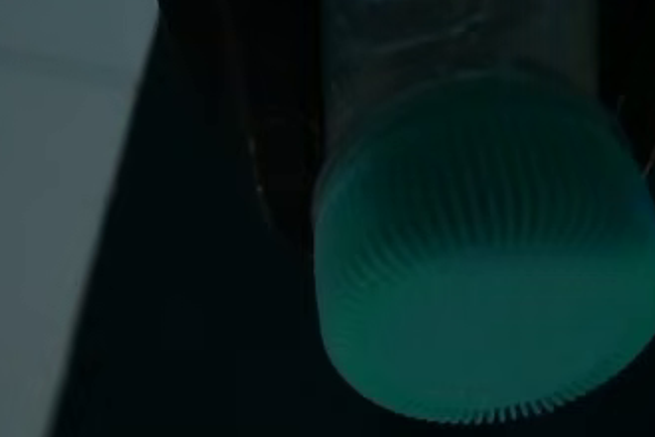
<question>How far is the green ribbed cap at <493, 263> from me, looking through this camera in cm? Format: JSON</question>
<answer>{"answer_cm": 6.4}</answer>
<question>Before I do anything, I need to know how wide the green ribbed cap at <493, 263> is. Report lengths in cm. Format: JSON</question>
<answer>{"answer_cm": 3.0}</answer>
